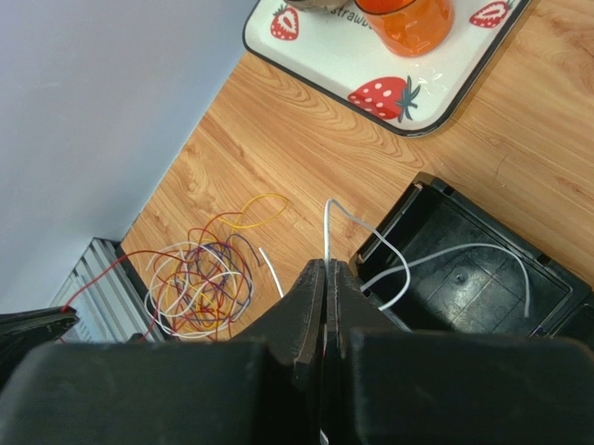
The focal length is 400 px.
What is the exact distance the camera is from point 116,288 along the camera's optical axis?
2.192 feet

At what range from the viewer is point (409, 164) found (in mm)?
430

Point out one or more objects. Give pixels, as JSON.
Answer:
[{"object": "white cable", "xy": [326, 224]}]

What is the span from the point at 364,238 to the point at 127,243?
0.424m

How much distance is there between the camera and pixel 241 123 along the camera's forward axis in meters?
0.583

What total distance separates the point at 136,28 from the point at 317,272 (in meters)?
0.557

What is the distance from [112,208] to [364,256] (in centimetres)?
49.3

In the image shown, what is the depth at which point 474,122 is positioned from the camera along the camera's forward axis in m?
0.398

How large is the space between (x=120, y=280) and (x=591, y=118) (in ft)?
2.197

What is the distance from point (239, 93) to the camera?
23.45 inches

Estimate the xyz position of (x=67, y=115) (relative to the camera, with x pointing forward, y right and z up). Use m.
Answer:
(0.568, -0.315, 0.148)

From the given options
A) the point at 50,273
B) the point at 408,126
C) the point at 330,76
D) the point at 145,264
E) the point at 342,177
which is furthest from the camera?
the point at 50,273

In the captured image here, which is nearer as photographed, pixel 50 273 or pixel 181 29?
pixel 181 29

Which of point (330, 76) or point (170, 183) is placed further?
point (170, 183)

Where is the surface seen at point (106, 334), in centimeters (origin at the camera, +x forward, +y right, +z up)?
(65.7, -30.2, -17.9)

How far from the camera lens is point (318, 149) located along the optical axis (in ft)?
1.640

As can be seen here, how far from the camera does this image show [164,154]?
69.3cm

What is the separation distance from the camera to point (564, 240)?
337mm
